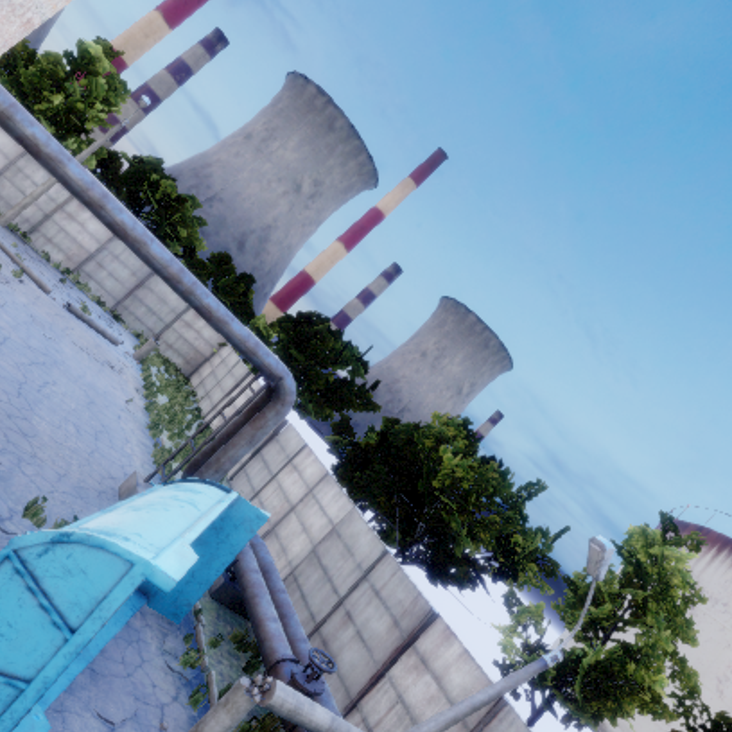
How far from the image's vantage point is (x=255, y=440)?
51.6ft

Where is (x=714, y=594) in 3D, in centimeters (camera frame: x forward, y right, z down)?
(6496, 4408, 2895)

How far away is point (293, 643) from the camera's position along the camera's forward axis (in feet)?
42.2

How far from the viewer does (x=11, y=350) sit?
19.0 m

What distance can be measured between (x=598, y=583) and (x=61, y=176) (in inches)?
668

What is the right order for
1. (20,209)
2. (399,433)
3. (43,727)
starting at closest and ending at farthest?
(43,727) → (399,433) → (20,209)

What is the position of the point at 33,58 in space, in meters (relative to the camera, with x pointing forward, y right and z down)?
(40.78, -20.12, -18.78)

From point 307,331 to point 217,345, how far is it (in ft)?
34.4

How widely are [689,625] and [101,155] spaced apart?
41697 mm

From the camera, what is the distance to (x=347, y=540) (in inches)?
690

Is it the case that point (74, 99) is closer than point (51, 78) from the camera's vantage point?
Yes

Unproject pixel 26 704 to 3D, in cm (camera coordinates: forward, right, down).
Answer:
(641, -356, 362)

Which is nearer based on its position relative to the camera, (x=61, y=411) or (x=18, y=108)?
(x=18, y=108)

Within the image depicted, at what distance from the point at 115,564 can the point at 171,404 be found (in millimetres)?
24466

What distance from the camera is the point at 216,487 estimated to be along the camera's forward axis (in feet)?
39.9

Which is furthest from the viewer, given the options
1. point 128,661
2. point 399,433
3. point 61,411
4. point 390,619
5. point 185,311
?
point 185,311

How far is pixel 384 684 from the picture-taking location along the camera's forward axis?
510 inches

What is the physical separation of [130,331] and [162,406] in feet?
44.2

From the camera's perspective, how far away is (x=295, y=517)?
67.5ft

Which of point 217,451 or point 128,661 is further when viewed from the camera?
point 217,451

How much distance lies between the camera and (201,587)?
12.2 meters

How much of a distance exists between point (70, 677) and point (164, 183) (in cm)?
3947

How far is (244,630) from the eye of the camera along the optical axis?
13.5 meters
